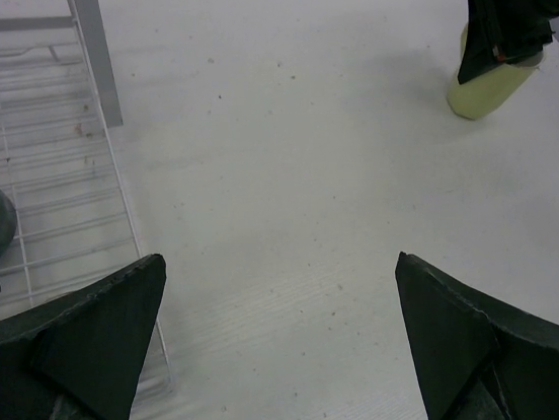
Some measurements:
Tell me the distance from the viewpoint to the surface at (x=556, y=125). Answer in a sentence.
The camera sees the surface at (x=556, y=125) at a depth of 59 cm.

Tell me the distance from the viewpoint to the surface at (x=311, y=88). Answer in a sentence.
The camera sees the surface at (x=311, y=88) at a depth of 53 cm.

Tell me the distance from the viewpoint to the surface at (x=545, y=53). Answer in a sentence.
The camera sees the surface at (x=545, y=53) at a depth of 67 cm.

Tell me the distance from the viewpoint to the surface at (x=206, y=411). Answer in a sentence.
The camera sees the surface at (x=206, y=411) at a depth of 34 cm.

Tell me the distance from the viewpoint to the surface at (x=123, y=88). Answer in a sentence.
The camera sees the surface at (x=123, y=88) at a depth of 48 cm.

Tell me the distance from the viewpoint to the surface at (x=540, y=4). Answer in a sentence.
The camera sees the surface at (x=540, y=4) at a depth of 37 cm.

